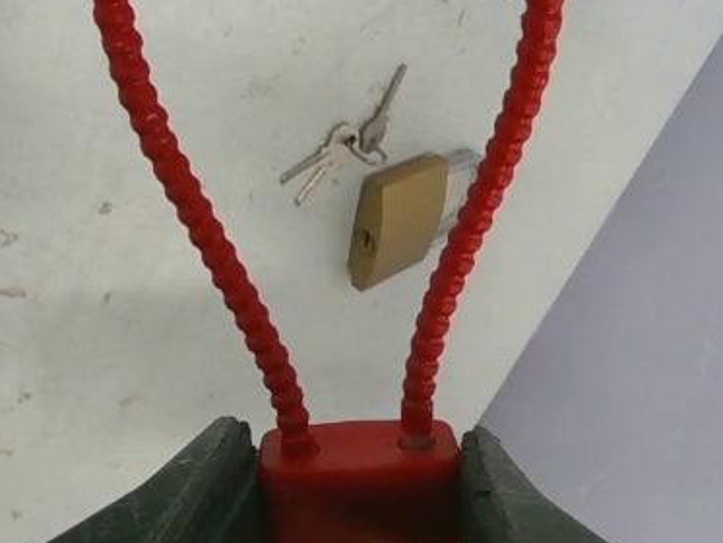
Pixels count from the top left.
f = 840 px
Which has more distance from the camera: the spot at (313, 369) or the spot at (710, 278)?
Comparing how far the spot at (710, 278) and the spot at (313, 369) are from the camera, the farther is the spot at (710, 278).
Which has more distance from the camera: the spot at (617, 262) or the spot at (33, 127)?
Comparing how far the spot at (33, 127) and the spot at (617, 262) are from the camera, the farther is the spot at (617, 262).
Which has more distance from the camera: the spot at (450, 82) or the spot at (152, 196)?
Comparing how far the spot at (152, 196) and the spot at (450, 82) are from the camera, the farther is the spot at (450, 82).
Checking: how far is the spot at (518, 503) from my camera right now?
The distance between the lens and the spot at (518, 503) is 0.100 m.
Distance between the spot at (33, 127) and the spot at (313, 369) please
In the real scene, the spot at (33, 127) and the spot at (313, 369) are separated by 0.250 m, point to point.
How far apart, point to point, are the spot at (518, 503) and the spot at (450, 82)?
The distance separating the spot at (518, 503) and the spot at (450, 82) is roughly 0.351 m.
